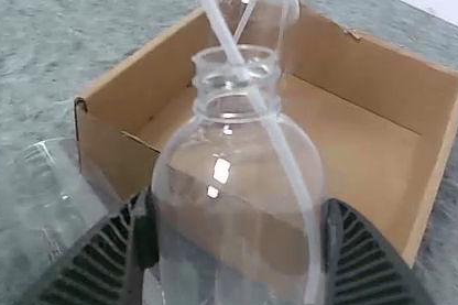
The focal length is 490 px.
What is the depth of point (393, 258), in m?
0.100
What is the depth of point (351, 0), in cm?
47.4
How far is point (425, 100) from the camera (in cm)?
31.2
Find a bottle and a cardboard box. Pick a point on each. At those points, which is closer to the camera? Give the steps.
Bottle: at (236, 268), depth ≈ 12.6 cm
Cardboard box: at (380, 110), depth ≈ 33.6 cm
Compare the depths: 12.6 < 33.6
Closer: bottle
